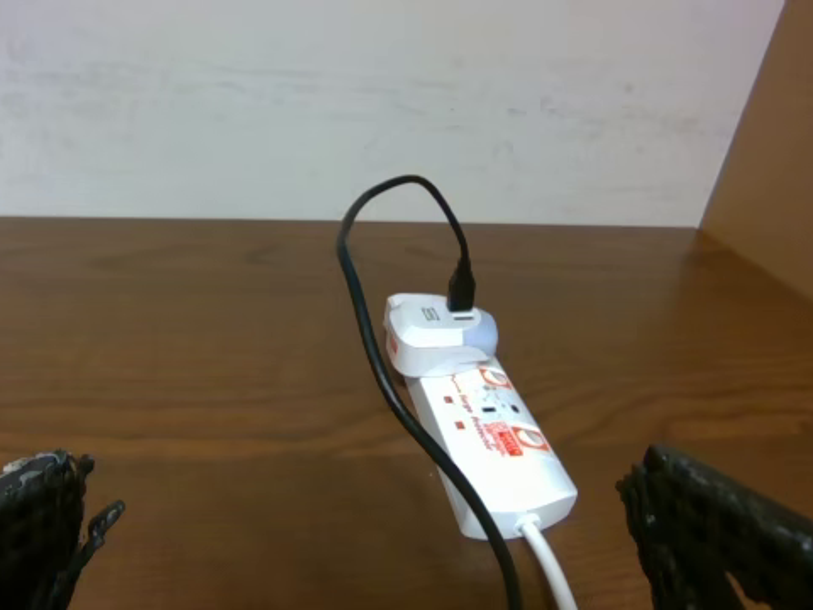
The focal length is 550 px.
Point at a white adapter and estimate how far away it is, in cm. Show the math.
Location: (476, 417)
Edges: (419, 294), (533, 526)
Size in the image = √((533 - 419)² + (526 - 294)²) = 258 px
Actual size ≈ 15.6 cm
Distance = focal length × actual size / size in the image = 550 × 15.6 / 258 = 33.3 cm
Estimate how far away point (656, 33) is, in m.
0.572
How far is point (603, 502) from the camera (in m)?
0.312
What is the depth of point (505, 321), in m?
0.475
